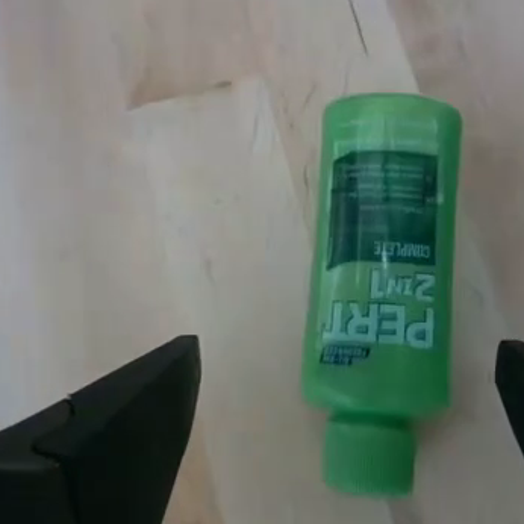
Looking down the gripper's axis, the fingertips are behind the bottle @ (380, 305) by 0.6 centimeters.
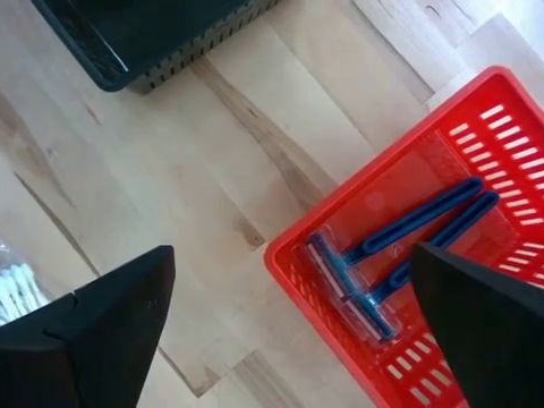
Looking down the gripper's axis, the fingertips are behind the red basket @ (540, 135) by 8.7 centimeters.
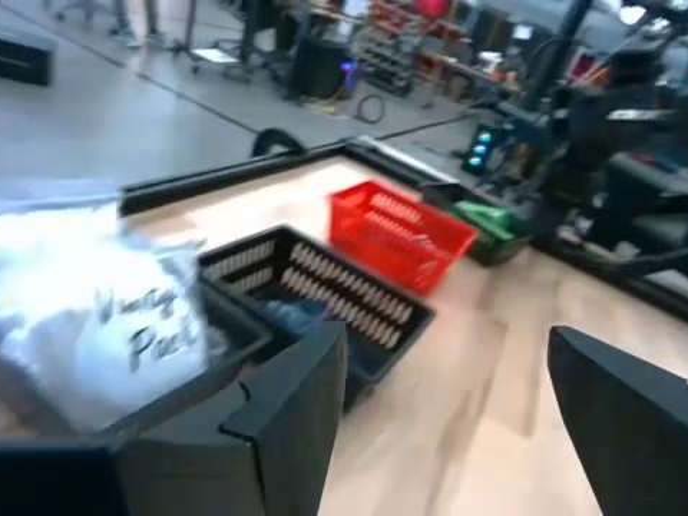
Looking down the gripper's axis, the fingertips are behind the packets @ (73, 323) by 9.3 centimeters.
